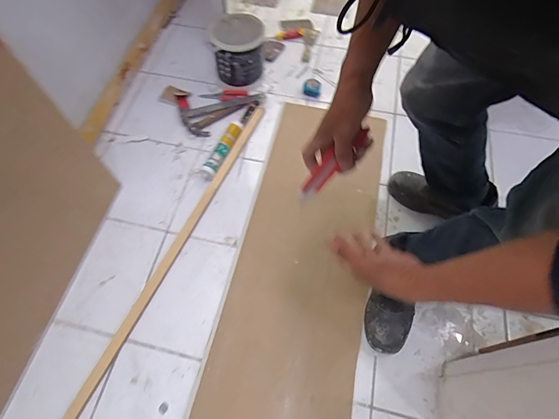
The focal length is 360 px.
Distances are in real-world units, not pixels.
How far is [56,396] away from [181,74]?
1001 millimetres

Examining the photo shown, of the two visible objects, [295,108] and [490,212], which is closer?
[490,212]

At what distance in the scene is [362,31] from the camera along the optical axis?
1.653 ft

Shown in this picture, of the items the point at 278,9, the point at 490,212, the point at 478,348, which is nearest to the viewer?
the point at 490,212

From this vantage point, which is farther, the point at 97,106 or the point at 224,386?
the point at 97,106

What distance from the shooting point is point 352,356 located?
87.1 cm

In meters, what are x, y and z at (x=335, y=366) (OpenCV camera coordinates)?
(0.130, 0.371, 0.858)

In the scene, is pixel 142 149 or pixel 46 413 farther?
pixel 142 149

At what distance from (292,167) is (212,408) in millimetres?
710

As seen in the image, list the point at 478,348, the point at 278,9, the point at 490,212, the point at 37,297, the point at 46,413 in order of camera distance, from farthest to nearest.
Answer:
1. the point at 278,9
2. the point at 37,297
3. the point at 478,348
4. the point at 46,413
5. the point at 490,212

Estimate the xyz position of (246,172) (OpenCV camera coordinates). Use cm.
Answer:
(-10.7, -11.6, 112.5)

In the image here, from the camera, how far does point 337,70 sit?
1357 mm

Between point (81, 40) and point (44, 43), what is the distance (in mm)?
140

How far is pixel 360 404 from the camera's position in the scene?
32.49 inches

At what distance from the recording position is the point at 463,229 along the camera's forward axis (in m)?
0.64

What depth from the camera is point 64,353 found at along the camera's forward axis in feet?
2.72

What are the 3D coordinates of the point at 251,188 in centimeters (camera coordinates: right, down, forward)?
(-8.5, -6.3, 107.8)

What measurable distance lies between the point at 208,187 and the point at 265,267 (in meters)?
0.30

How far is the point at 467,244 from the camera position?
0.61m

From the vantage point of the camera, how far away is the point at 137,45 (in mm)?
1063

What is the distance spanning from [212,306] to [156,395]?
0.23 meters

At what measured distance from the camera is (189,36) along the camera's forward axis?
1174 mm

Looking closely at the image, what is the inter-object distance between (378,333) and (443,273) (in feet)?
1.41
